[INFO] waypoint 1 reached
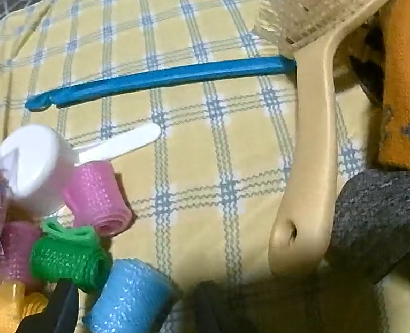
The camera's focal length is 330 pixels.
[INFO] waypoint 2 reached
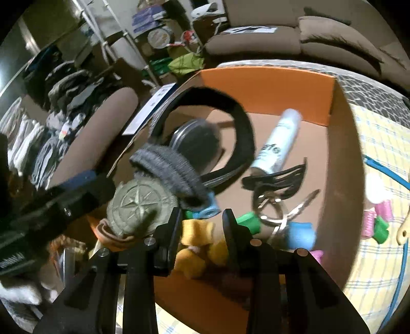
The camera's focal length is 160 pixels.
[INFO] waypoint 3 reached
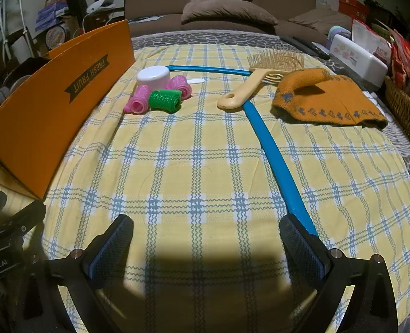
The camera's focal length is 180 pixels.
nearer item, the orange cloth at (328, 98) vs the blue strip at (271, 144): The blue strip
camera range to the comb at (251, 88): 18.4 centimeters
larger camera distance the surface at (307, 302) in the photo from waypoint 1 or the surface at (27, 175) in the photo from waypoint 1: The surface at (27, 175) in the photo from waypoint 1
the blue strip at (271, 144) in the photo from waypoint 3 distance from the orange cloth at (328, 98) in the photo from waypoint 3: 14.3 centimeters
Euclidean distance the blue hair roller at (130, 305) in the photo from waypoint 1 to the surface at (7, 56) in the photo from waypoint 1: 23.3 centimeters
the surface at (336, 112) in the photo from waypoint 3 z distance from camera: 17.3 centimeters
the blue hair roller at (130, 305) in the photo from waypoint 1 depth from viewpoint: 10.3 centimeters
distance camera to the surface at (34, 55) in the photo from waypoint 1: 22.4 centimeters
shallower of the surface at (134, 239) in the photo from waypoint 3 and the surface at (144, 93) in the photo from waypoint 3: The surface at (134, 239) in the photo from waypoint 3
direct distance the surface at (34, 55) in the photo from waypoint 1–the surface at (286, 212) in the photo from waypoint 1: 21.8 centimeters
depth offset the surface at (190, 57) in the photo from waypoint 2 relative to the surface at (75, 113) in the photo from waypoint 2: 40.3 centimeters
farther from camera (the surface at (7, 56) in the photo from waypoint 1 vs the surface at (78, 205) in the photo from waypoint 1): The surface at (7, 56) in the photo from waypoint 1
